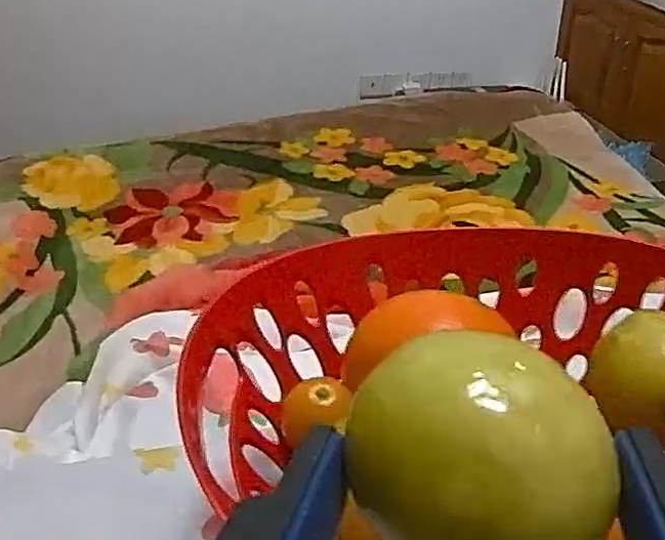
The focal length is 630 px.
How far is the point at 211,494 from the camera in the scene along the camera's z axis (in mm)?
171

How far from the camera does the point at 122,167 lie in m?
1.21

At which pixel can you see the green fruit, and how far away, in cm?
(485, 479), 9.4 cm

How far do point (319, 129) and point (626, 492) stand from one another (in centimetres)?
129.0

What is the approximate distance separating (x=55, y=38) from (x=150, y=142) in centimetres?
83.0

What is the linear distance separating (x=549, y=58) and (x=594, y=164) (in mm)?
1195

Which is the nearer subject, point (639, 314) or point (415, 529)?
point (415, 529)

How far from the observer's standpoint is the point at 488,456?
9.6cm

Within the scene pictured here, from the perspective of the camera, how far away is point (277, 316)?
0.28 m

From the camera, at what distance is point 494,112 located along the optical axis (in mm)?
1420

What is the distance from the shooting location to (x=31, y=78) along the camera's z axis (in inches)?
71.29

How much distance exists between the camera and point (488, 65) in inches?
87.13

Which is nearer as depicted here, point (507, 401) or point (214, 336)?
point (507, 401)

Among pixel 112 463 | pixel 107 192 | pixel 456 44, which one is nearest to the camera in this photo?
pixel 112 463

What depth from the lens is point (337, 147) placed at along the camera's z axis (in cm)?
128.2

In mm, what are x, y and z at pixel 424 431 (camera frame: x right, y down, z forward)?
(15, 27, 101)

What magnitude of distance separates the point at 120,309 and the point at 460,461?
842mm

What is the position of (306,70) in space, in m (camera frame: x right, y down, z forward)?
(-0.106, -0.670, 2.066)
